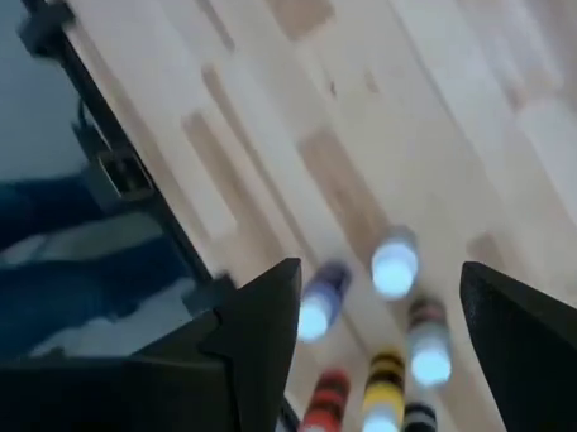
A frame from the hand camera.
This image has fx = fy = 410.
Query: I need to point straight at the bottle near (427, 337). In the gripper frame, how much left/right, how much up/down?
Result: right 5 cm, down 14 cm
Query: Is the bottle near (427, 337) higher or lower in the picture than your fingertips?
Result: lower
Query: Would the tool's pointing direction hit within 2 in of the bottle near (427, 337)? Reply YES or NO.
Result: NO
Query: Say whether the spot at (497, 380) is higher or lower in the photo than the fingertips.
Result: lower
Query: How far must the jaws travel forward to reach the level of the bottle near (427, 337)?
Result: 15 cm
